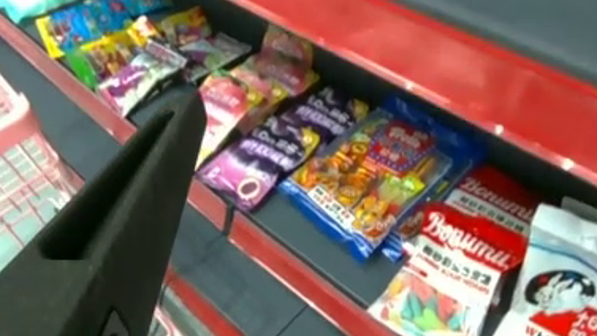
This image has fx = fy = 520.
[request] Depth to the surface at (198,270), please. Report lengths in cm.
[reply] 113.9
[request] Farther one, the surface at (338,241) or the surface at (594,235)?
[reply] surface at (338,241)
[request] I need to know which is nearer the camera, the surface at (212,40) or the surface at (114,330).
[reply] surface at (114,330)
[request] Give me the depth of the surface at (53,45). Report lengths in cm.
[reply] 98.4
[request] Estimate depth: the surface at (409,26). Report lengths in cm.
[reply] 26.3
